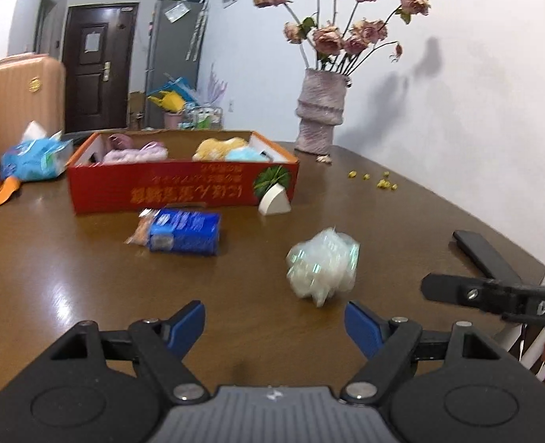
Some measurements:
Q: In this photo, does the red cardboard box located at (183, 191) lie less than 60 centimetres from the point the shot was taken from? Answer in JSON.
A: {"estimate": true}
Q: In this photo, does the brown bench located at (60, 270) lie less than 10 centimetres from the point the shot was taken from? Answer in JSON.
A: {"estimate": false}
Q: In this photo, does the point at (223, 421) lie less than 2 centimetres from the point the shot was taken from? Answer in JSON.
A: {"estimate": false}
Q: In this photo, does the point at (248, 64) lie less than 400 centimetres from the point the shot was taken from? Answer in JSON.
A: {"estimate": true}
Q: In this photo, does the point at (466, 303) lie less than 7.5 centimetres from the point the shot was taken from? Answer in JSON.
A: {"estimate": false}
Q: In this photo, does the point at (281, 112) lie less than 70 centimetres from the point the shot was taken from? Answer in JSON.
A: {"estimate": false}
